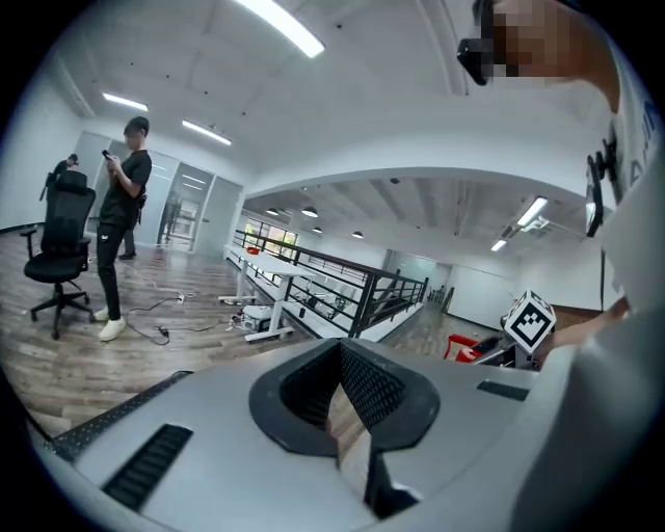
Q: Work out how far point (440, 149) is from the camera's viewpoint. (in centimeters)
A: 118.7 cm.
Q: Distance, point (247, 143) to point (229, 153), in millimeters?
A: 629 mm.
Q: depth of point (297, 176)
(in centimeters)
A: 258.0 cm.
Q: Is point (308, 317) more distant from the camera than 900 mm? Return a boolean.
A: True
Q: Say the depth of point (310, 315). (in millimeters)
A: 2153 mm.
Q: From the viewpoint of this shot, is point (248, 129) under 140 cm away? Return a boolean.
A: False
